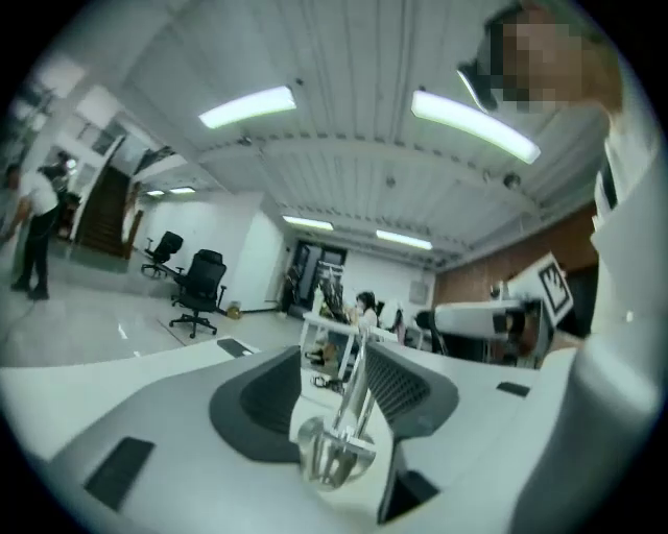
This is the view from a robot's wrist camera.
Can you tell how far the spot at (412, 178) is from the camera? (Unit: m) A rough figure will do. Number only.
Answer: 2.04
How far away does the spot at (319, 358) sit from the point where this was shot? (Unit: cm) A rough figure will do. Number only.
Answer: 209
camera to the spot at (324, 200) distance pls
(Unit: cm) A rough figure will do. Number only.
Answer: 329
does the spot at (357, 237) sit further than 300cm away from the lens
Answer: yep
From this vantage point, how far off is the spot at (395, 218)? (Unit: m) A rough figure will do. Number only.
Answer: 3.26
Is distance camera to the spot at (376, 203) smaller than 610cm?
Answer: yep
